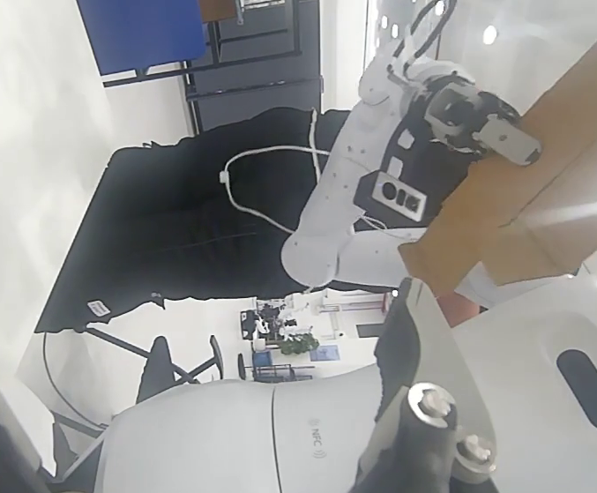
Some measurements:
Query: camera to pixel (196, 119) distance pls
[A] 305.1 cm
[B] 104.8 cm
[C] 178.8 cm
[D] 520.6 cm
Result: [D]
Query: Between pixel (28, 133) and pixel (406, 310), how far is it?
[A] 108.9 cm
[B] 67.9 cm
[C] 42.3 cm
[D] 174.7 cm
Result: [C]
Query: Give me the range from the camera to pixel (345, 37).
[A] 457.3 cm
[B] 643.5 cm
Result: [B]
